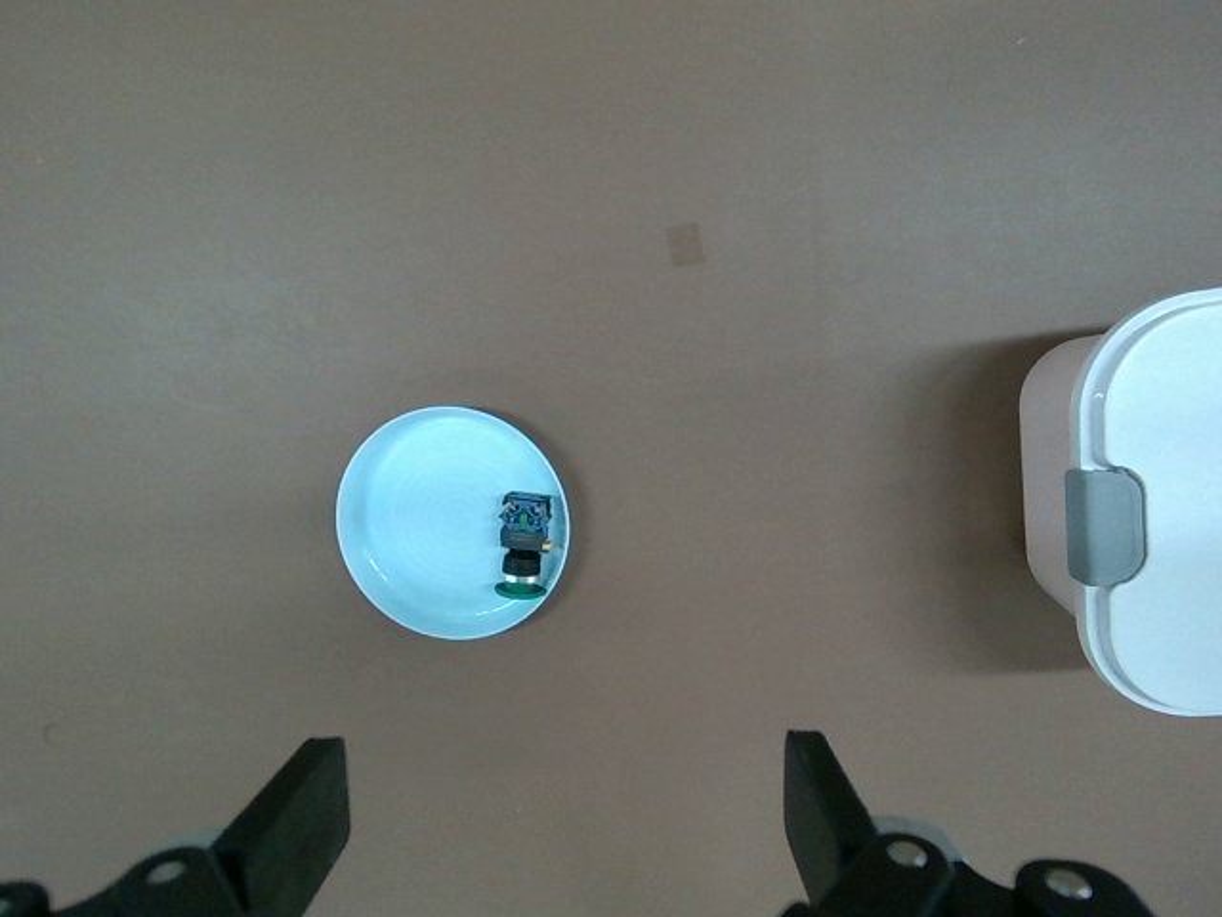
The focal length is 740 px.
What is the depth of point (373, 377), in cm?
57.7
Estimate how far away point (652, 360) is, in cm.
55.7
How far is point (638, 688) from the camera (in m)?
0.599
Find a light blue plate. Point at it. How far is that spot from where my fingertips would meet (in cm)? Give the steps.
Where the fingertips would meet: at (570, 746), depth ≈ 16.4 cm
Light blue plate: at (426, 482), depth ≈ 58.4 cm
Ahead = object depth − fingertip depth = 58.4 − 16.4 = 42.0 cm
Right of the fingertips ≈ -14.0 cm
Down from the fingertips ≈ -5.0 cm
Total distance = √(ahead² + right² + down²) = √(42.0² + (-14.0)² + (-5.0)²) = 44.6 cm
